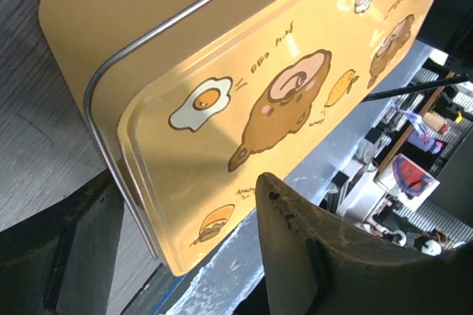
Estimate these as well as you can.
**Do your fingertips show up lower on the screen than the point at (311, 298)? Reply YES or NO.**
NO.

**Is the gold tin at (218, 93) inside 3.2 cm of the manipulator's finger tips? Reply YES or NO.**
NO.

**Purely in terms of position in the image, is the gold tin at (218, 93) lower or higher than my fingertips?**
Higher.

